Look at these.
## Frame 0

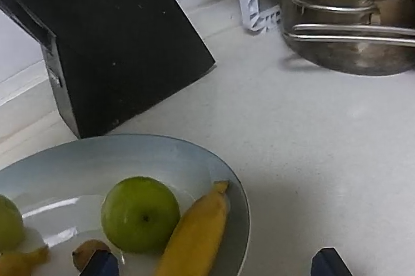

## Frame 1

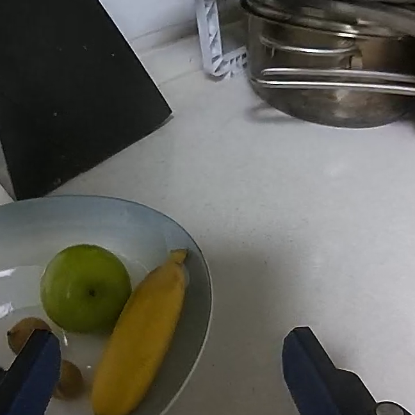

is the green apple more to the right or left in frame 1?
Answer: Left.
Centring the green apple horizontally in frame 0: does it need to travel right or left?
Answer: Right.
